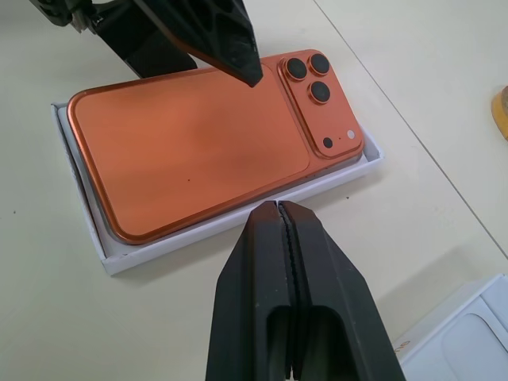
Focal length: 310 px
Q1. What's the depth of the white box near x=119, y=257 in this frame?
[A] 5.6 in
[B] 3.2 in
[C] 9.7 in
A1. [A] 5.6 in

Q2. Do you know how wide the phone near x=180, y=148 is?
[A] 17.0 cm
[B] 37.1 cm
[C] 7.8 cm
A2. [C] 7.8 cm

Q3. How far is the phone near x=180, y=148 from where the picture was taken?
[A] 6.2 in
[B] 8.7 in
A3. [A] 6.2 in

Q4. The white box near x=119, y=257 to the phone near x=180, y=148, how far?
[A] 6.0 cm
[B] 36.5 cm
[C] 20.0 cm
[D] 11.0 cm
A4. [A] 6.0 cm

